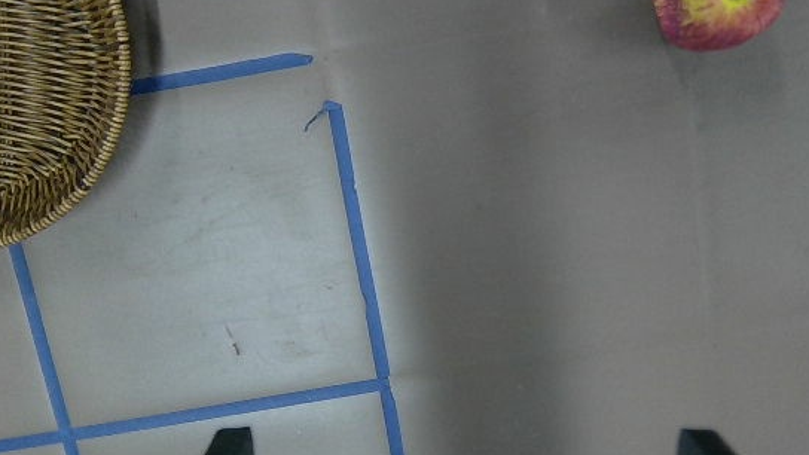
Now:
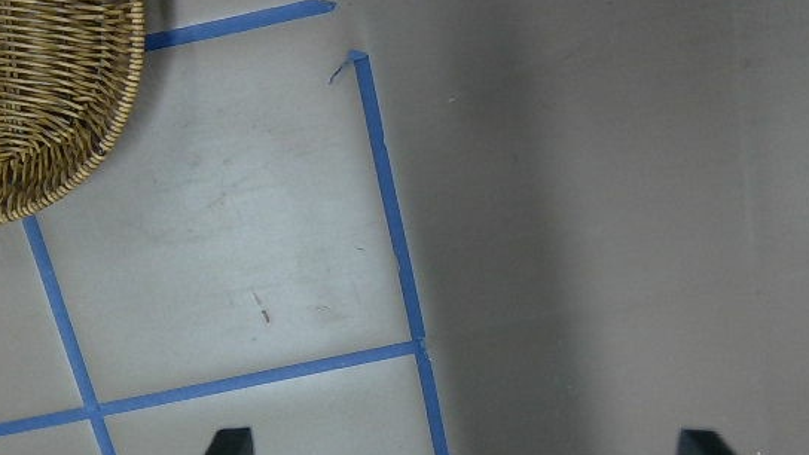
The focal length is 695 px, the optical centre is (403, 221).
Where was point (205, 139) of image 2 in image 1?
[186, 178]
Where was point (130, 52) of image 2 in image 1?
[116, 96]
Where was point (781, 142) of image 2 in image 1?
[732, 200]
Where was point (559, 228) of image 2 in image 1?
[520, 275]
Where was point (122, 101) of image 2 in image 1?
[106, 141]
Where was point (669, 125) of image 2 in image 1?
[626, 181]
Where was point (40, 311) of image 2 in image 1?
[21, 336]
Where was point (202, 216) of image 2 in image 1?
[180, 251]
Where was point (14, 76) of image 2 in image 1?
[8, 113]
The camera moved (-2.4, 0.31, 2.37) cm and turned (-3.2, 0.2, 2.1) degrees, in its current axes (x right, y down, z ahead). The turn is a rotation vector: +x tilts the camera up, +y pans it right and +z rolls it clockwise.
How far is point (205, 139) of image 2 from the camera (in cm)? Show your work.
In image 1: (186, 178)
Lens distortion: small
With the camera's turn undone = (186, 178) rotated by (3.2, -0.2, -2.1) degrees = (180, 147)
Parallax in x = 180 - 205 = -25 px
Pixels from centre = 180 - 403 = -223 px
Depth = (focal length * move right - pixels from centre * move ahead) / parallax = (695 * (-2.4) - (-223) * 2.37) / (-25) = (-1668 - (-528.51)) / (-25) = -1139.49 / (-25) = 45.6 cm
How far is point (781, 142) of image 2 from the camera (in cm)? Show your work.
In image 1: (732, 200)
Lens distortion: small
With the camera's turn undone = (732, 200) rotated by (3.2, -0.2, -2.1) degrees = (729, 149)
Parallax in x = 729 - 781 = -52 px
Pixels from centre = 729 - 403 = 326 px
Depth = (focal length * move right - pixels from centre * move ahead) / parallax = (695 * (-2.4) - 326 * 2.37) / (-52) = (-1668 - 772.62) / (-52) = -2440.62 / (-52) = 46.9 cm
